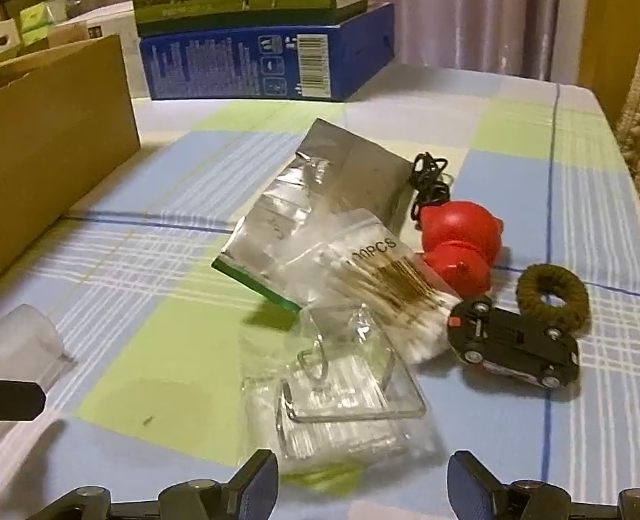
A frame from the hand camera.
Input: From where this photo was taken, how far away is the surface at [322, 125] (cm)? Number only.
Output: 34.8
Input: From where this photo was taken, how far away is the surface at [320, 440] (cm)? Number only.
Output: 18.8
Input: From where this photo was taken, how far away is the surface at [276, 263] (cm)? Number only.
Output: 26.1
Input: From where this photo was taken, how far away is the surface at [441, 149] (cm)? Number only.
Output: 44.0
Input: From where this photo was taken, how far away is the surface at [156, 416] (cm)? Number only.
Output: 22.5
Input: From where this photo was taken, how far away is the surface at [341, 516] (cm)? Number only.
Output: 17.7
